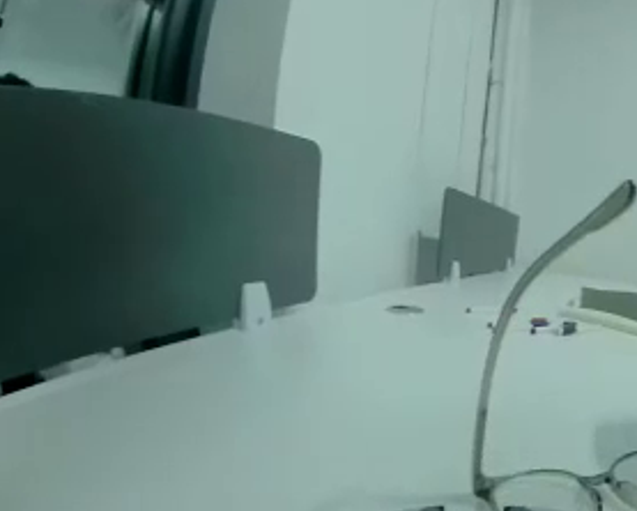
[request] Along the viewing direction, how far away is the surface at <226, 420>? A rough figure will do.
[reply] 257 millimetres
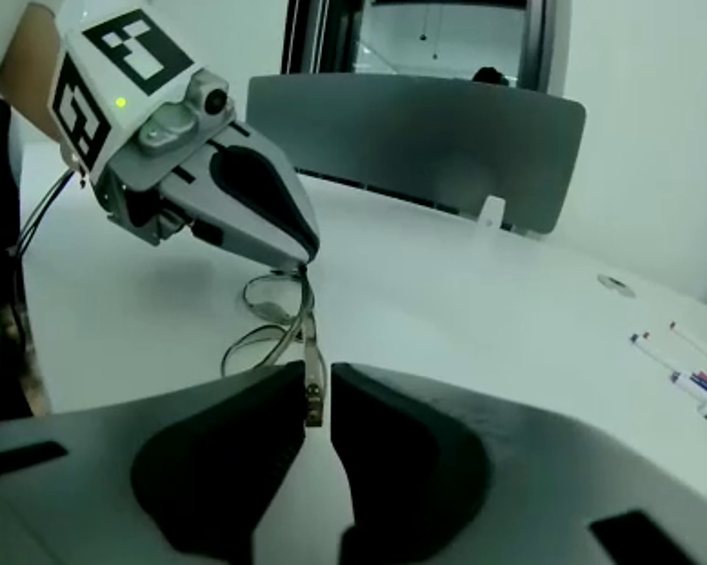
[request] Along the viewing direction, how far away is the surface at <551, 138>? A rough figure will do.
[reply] 393 millimetres
